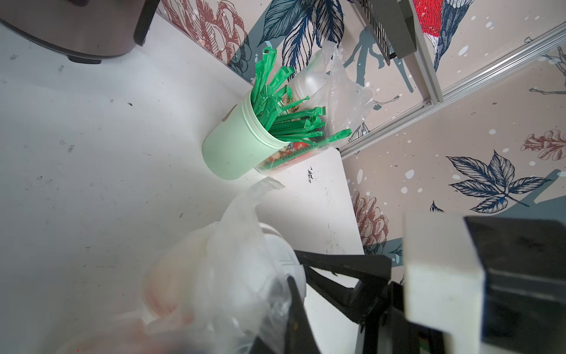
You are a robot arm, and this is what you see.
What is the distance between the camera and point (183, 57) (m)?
0.455 metres
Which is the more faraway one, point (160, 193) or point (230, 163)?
point (230, 163)
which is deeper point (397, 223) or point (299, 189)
point (397, 223)
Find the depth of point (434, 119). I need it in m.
0.758 metres
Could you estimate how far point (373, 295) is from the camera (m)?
0.147 metres
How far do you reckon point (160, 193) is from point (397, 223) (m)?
0.768 metres
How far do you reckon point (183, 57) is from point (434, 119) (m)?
0.865 metres
